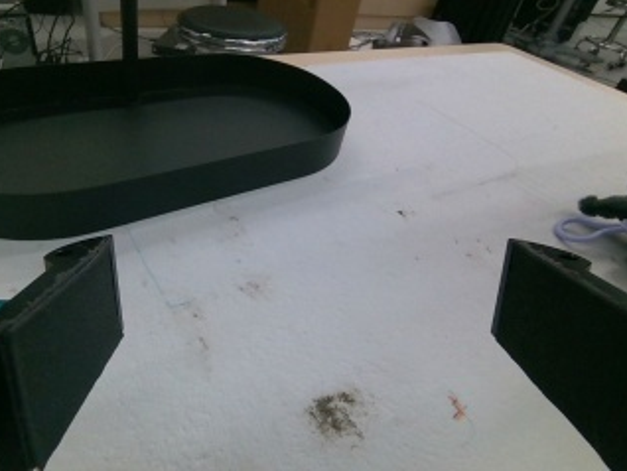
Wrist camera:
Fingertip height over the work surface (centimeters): 8.4
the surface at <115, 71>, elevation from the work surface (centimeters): 2.6
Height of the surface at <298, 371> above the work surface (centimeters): 0.0
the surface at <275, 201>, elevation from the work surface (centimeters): 0.0
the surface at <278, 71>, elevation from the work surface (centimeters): 2.8
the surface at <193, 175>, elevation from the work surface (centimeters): 2.2
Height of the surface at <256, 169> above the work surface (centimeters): 1.7
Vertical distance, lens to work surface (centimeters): 15.9
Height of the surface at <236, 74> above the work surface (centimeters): 1.8
